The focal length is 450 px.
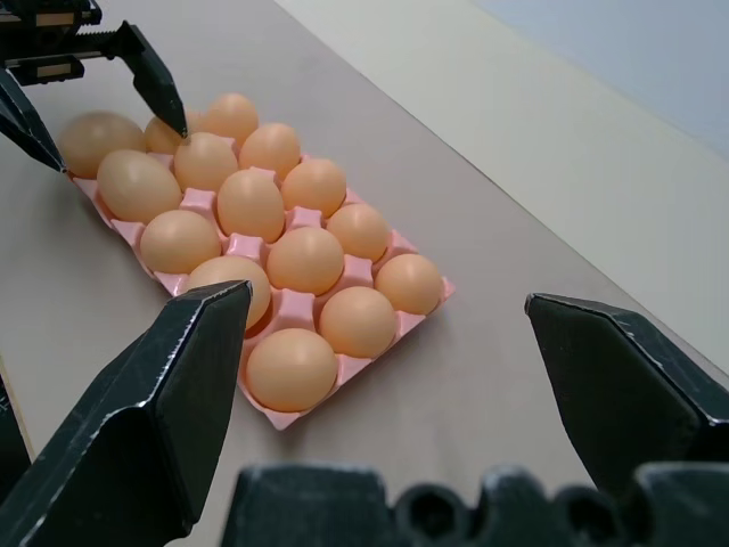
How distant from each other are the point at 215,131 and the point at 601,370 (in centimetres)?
31.0

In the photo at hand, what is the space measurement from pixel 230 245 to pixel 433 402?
0.462 ft

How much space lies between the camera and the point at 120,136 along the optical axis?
27.7 centimetres

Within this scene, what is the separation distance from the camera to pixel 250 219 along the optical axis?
0.868ft

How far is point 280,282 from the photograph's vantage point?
0.245 metres

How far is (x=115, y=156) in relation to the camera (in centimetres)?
25.7

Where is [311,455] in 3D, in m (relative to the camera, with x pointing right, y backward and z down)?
(-0.022, -0.210, 0.086)

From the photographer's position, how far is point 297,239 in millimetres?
251

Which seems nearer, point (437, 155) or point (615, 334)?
point (615, 334)

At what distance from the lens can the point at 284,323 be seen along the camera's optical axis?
22.9 centimetres

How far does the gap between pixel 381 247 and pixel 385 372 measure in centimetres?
7.7

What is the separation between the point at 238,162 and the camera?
31.7cm

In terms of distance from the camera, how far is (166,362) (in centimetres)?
6.2

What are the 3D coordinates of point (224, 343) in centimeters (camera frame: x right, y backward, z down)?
(-2.5, -8.3, 1.3)

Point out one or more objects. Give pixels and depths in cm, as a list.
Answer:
- egg (101, 139): 26.9 cm

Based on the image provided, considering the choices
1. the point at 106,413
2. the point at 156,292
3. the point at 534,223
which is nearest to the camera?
the point at 106,413

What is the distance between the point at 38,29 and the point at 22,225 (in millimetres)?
111

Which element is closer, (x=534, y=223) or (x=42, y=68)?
(x=42, y=68)
